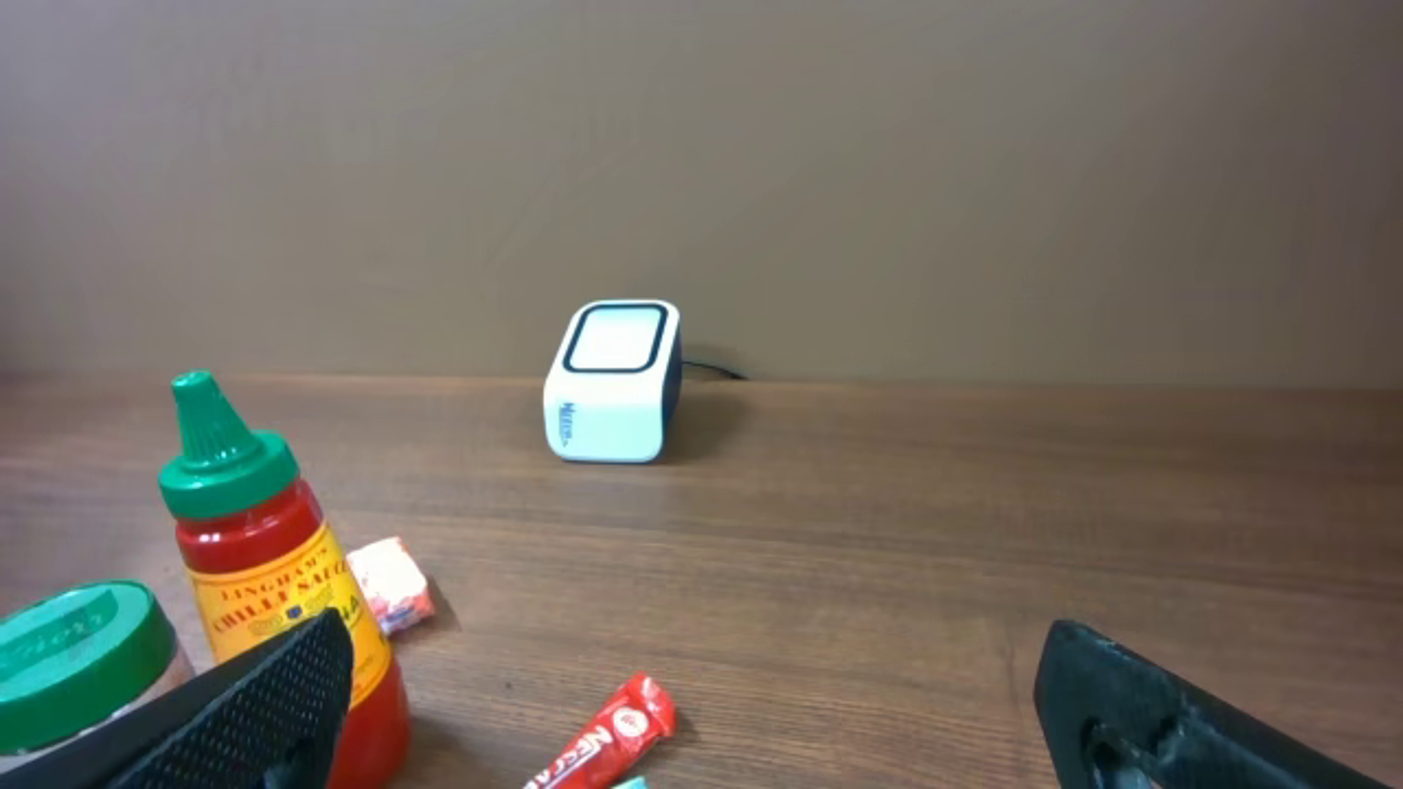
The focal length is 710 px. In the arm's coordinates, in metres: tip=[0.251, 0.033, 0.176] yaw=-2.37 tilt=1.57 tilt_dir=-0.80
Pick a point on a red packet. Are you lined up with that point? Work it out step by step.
Red packet: pixel (636, 719)
Going straight down, the gripper lands: below the picture
Gap right in the picture: about -0.036 m
Gap up in the picture: about 0.141 m
Picture right, in the arm's axes = (cos(yaw), sin(yaw)) = (cos(-2.37), sin(-2.37)) = (-0.717, -0.697)
Picture up, in the arm's axes = (-sin(yaw), cos(yaw)) = (0.697, -0.717)
Move = gap right * picture right + gap up * picture up = -0.036 * (-0.717, -0.697) + 0.141 * (0.697, -0.717) = (0.124, -0.076) m
New position = tip + move = (0.251, 0.033) + (0.124, -0.076) = (0.375, -0.043) m
Distance to move = sqrt(0.124^2 + (-0.076)^2) = 0.145 m
Lined up (within 0.02 m)? 0.145 >= 0.02, so no
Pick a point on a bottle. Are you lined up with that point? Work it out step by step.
Bottle: pixel (266, 559)
Going straight down, the gripper lands: below the picture
Gap right in the picture: about -0.152 m
Gap up in the picture: about 0.124 m
Picture right, in the arm's axes = (cos(yaw), sin(yaw)) = (cos(-2.37), sin(-2.37)) = (-0.717, -0.697)
Picture up, in the arm's axes = (-sin(yaw), cos(yaw)) = (0.697, -0.717)
Move = gap right * picture right + gap up * picture up = -0.152 * (-0.717, -0.697) + 0.124 * (0.697, -0.717) = (0.195, 0.017) m
New position = tip + move = (0.251, 0.033) + (0.195, 0.017) = (0.446, 0.050) m
Distance to move = sqrt(0.195^2 + 0.017^2) = 0.196 m
Lined up (within 0.02 m)? 0.196 >= 0.02, so no
